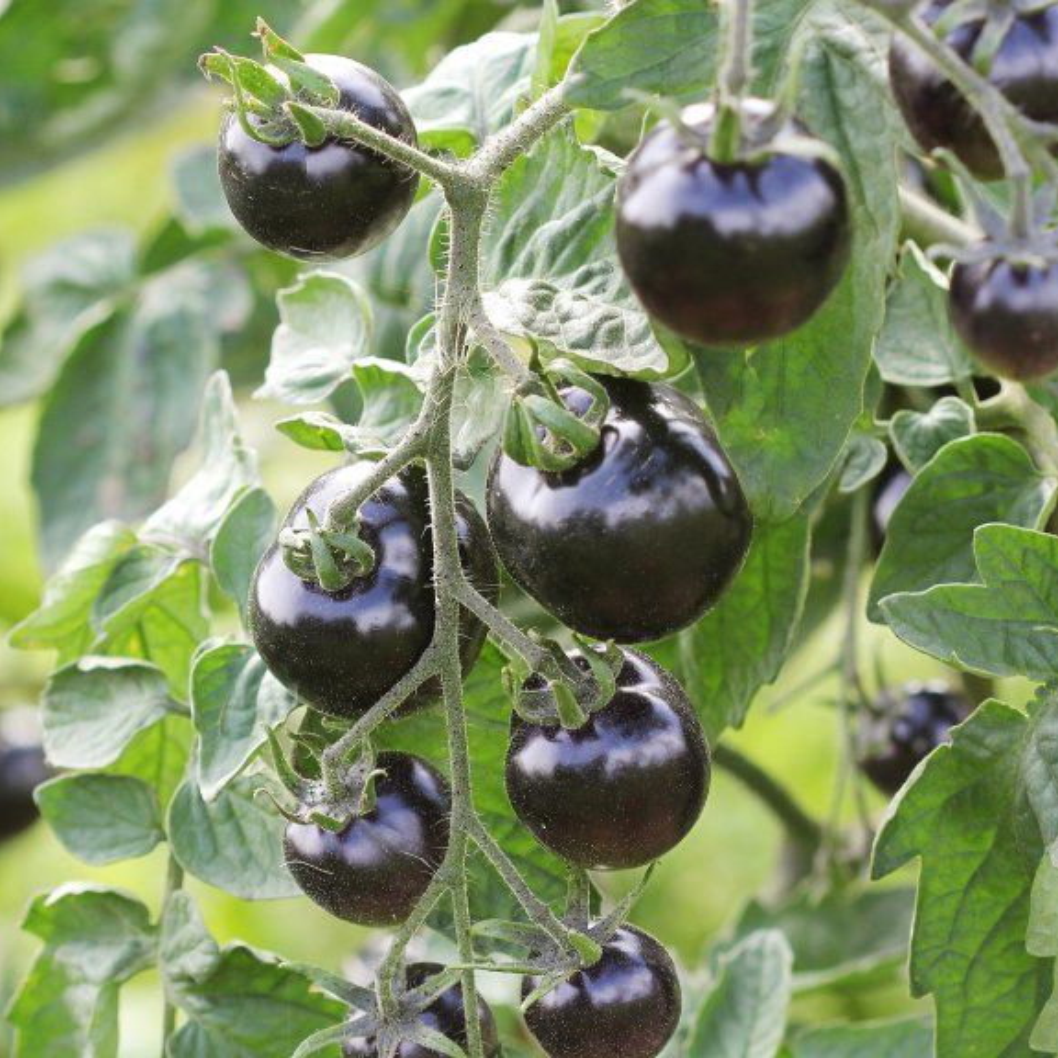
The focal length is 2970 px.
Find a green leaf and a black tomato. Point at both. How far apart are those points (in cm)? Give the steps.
Green leaf: at (1025, 605), depth ≈ 52.7 cm
Black tomato: at (627, 520), depth ≈ 47.4 cm
Gap across the image ≈ 7.7 cm
Depth gap = 52.7 - 47.4 = 5.3 cm
Total distance = √(gap across the image² + depth gap²) = √(7.7² + 5.3²) = 9.3 cm
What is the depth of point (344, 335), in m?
0.567
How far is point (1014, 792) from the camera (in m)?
0.535
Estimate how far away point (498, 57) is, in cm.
58.4
